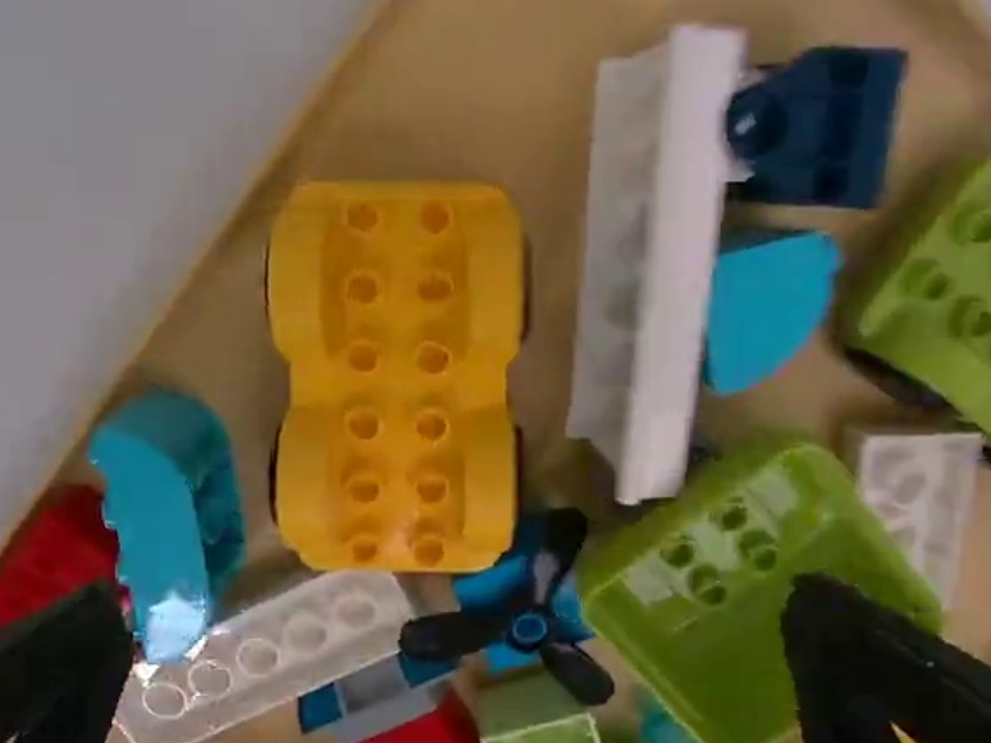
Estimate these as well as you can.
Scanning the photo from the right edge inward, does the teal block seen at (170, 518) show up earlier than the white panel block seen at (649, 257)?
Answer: No
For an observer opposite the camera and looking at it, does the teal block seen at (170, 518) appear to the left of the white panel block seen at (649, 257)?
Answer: No
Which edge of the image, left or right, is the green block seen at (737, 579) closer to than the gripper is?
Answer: Right
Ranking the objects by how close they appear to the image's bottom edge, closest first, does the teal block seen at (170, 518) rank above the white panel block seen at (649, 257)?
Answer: Yes
